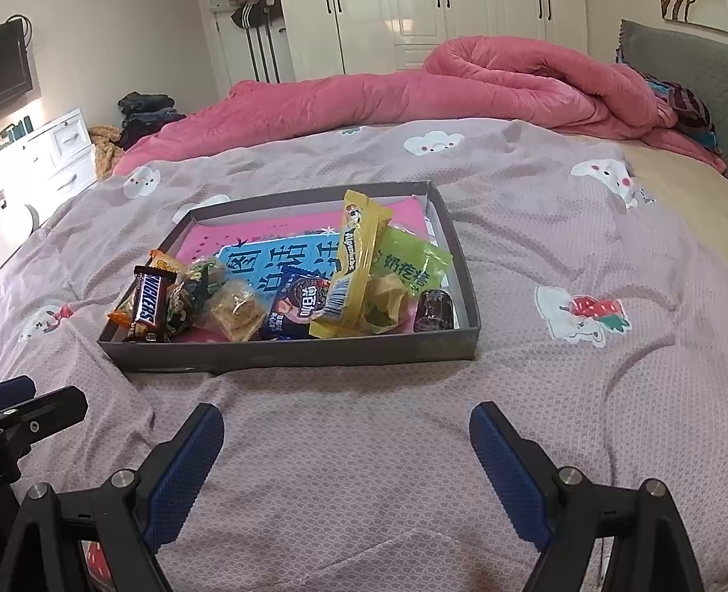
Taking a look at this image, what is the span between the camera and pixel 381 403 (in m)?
0.203

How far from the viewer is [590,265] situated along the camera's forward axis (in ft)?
0.891

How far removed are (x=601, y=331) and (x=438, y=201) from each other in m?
0.202

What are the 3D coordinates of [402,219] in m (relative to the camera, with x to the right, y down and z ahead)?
(0.040, -0.080, 0.350)

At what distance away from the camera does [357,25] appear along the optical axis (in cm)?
192.8

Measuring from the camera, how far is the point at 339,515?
0.149 meters

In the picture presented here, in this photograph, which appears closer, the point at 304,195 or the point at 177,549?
the point at 177,549

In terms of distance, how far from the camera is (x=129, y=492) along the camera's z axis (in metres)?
0.056

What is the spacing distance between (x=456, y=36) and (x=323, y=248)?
8.491 ft

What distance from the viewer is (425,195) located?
0.370 meters

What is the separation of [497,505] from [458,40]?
1.156 m

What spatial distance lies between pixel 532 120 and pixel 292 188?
61.3 centimetres

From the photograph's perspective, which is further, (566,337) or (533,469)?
(566,337)

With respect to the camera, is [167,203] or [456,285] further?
[167,203]

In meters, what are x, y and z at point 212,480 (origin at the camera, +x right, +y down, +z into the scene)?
(-0.090, 0.109, 0.166)

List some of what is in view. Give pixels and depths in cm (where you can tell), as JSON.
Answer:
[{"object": "rumpled pink duvet", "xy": [464, 86], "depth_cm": 67.1}, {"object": "grey headboard", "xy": [712, 92]}, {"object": "blue Oreo pack", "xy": [298, 307], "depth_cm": 23.4}, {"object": "yellow candy pack", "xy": [353, 269], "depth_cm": 21.7}, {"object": "shallow grey box", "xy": [298, 354], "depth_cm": 21.5}, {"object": "green bag", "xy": [411, 263], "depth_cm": 26.0}]

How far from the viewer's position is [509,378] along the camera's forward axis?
0.196 metres

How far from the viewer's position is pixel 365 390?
0.211 m
